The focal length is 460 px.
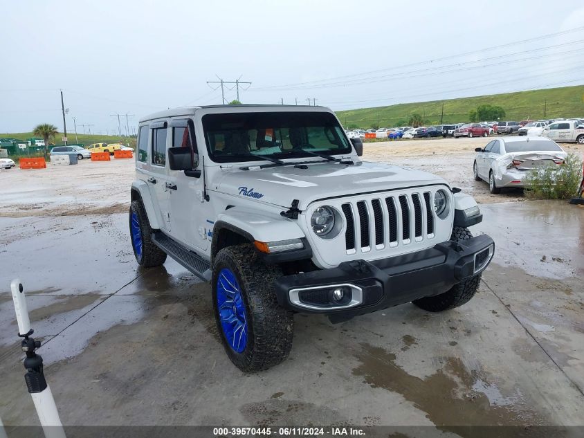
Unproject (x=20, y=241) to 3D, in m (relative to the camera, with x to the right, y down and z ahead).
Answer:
(-4.89, 0.40, 8.23)

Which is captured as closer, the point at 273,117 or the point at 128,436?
the point at 128,436

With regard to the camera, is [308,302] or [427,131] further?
[427,131]

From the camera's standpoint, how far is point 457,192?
3.79m

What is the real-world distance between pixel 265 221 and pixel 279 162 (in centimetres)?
125

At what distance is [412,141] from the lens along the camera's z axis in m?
46.7

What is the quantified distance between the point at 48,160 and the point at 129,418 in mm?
42712

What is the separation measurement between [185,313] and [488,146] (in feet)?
34.9

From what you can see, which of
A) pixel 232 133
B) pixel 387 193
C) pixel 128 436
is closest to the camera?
pixel 128 436

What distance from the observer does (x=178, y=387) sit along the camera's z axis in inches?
128

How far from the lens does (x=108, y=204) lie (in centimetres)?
1225

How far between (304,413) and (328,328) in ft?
4.10

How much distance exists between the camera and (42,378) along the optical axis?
2265 millimetres

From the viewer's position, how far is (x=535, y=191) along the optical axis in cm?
997

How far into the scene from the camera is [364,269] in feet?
9.59

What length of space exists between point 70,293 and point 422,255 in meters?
4.14

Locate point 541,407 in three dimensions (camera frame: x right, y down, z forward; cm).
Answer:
(156, 118, 286)

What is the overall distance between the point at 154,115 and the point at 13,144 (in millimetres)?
49848

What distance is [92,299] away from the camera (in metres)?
5.12

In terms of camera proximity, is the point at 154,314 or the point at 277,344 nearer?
the point at 277,344

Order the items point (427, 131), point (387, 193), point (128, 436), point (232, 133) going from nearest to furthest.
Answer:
1. point (128, 436)
2. point (387, 193)
3. point (232, 133)
4. point (427, 131)

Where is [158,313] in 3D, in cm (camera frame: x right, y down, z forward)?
(-135, 95, 463)

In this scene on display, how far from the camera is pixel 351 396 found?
306 centimetres
